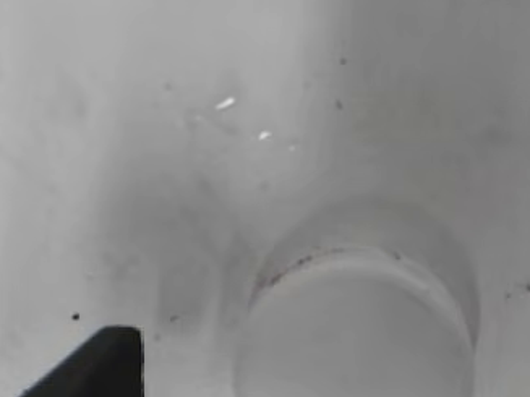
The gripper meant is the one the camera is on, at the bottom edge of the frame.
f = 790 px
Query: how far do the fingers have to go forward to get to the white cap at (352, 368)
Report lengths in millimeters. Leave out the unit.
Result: 13
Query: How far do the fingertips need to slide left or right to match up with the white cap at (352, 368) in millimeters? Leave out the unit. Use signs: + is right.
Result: 1
